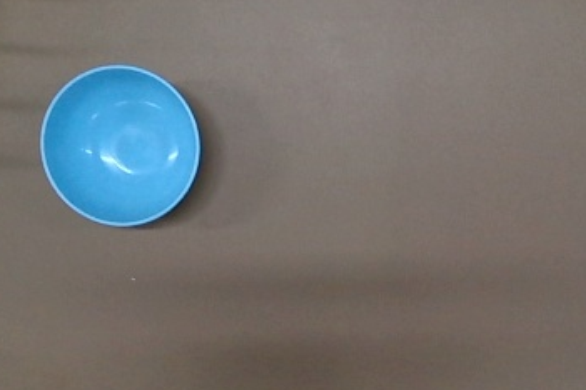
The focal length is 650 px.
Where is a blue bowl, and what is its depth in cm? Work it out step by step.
Pixel: (121, 142)
Opposite edges: (63, 88), (177, 203)
Size in the image = √((177 − 63)² + (203 − 88)²) = 162 px
Real size ≈ 13.5 cm
Depth = focal length × real size / size in the image = 650 × 13.5 / 162 = 54.2 cm
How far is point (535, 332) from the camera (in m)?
0.604
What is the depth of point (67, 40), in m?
0.586
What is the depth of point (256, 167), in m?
0.594
